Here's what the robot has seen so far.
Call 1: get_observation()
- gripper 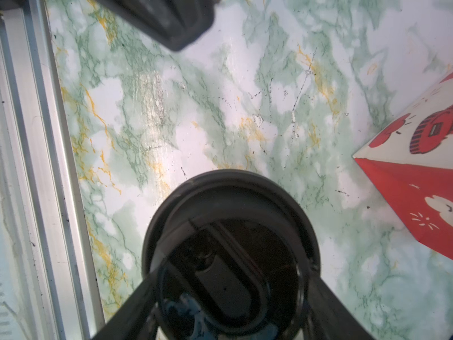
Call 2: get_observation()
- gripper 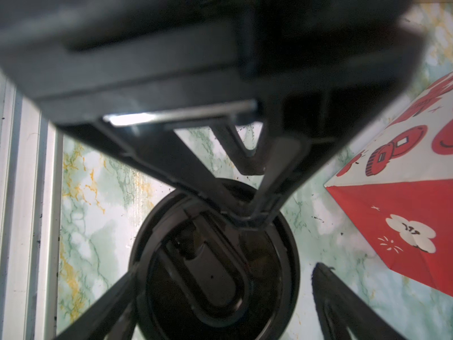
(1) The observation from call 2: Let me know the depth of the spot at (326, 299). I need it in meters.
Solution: 0.081
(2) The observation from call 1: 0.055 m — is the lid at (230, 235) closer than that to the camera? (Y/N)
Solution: N
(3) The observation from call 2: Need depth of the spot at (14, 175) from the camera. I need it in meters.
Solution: 0.208
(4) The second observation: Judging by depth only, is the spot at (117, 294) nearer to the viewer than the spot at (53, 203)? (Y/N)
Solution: Y
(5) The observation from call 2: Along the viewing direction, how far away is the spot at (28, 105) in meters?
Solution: 0.218
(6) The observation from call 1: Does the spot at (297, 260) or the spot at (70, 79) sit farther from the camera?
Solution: spot at (70, 79)
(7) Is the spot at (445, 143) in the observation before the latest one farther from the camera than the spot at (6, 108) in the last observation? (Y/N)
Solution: N
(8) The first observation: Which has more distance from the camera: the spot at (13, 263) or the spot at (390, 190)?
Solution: spot at (13, 263)
